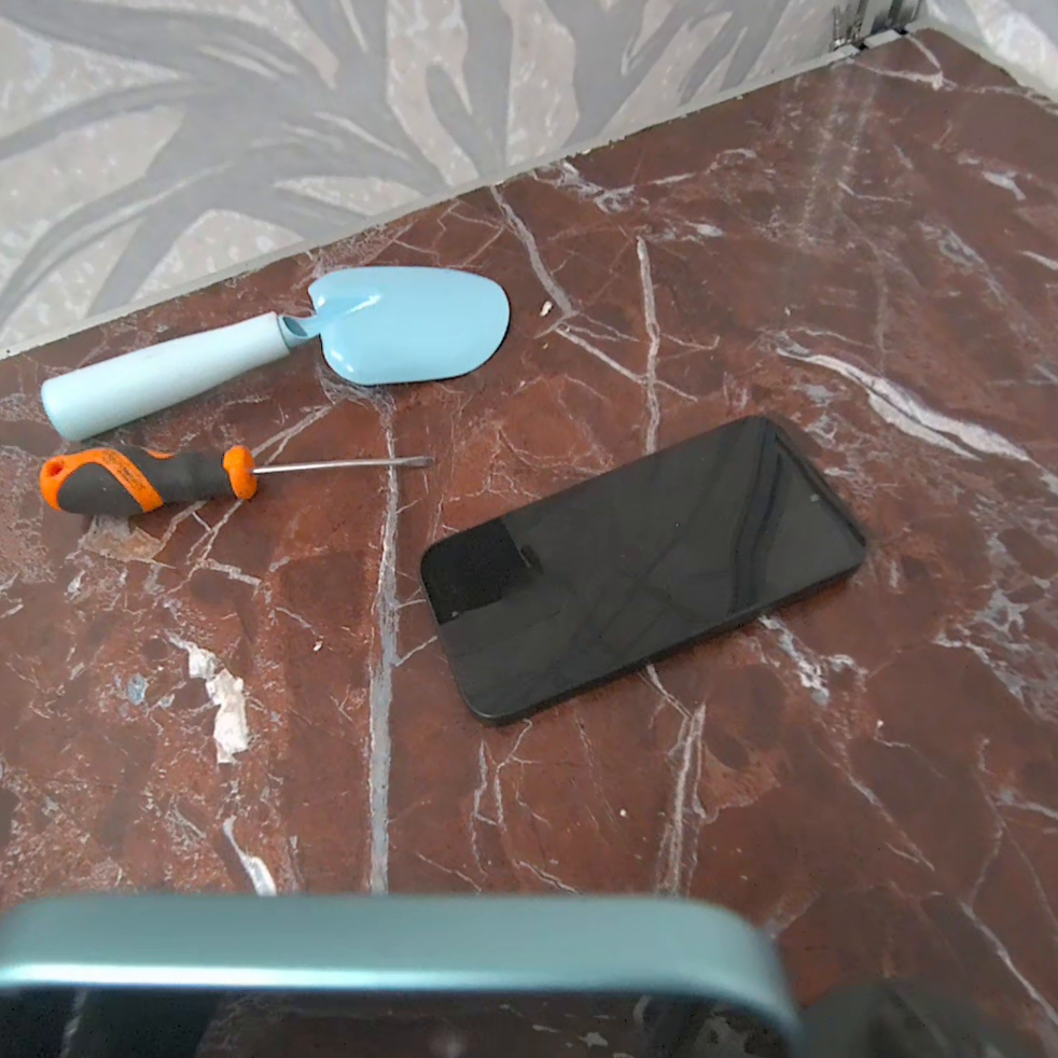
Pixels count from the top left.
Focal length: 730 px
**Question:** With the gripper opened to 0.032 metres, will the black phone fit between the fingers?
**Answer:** No.

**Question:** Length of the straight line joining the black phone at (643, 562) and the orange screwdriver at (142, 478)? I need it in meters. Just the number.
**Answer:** 0.191

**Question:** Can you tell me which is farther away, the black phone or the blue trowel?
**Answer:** blue trowel

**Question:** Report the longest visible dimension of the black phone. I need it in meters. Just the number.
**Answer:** 0.147

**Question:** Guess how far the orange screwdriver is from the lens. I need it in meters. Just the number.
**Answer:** 0.279

